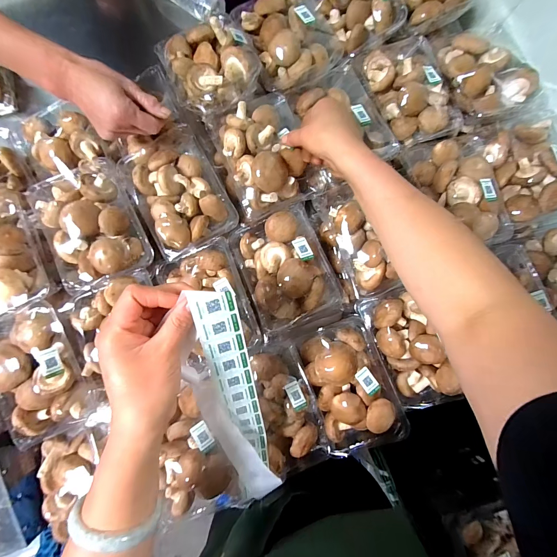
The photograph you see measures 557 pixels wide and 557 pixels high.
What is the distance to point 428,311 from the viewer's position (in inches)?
12.29

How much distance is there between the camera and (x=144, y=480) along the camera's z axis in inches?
9.96

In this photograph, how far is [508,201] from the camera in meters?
0.46

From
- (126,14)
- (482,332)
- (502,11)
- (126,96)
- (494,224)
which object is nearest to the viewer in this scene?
(482,332)

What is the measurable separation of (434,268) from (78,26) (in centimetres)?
77.2

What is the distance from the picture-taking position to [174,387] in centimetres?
25.5

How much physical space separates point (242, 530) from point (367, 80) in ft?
2.32

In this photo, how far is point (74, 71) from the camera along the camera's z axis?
0.37 m

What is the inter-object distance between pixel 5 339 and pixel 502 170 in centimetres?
74.8

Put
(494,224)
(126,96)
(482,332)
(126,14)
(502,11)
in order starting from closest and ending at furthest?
(482,332) → (126,96) → (494,224) → (502,11) → (126,14)

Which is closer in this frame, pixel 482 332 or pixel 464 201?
pixel 482 332

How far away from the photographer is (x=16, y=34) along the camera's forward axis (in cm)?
35.2

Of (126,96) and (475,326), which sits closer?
(475,326)

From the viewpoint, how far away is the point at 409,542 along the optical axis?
0.718 ft

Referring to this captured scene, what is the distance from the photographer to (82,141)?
18.99 inches

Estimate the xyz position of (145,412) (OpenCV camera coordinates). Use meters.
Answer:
(-0.104, 0.105, 0.237)

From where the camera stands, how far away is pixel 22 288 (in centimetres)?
39.9

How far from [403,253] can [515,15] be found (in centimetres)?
45.3

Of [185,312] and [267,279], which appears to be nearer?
[185,312]

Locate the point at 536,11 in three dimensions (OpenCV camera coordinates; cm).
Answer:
(36.4, -37.6, 42.6)

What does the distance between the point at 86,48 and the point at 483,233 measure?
2.572 ft

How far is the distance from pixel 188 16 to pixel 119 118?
436 millimetres

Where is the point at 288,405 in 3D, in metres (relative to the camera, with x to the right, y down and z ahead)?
(0.014, 0.169, 0.402)
